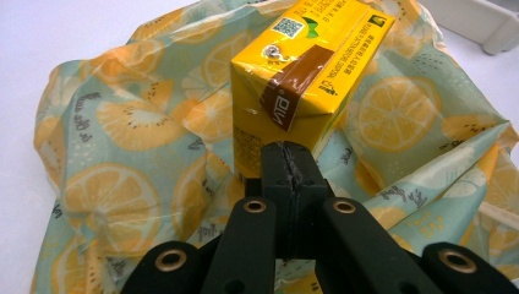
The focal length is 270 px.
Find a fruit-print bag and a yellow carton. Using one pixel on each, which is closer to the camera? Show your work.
Fruit-print bag: pixel (134, 134), depth ≈ 13.0 cm
Yellow carton: pixel (296, 70), depth ≈ 9.2 cm
Compare the depths: 9.2 < 13.0
Closer: yellow carton
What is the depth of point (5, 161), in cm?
18.3
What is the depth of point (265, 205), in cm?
7.2
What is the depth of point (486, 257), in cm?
15.4
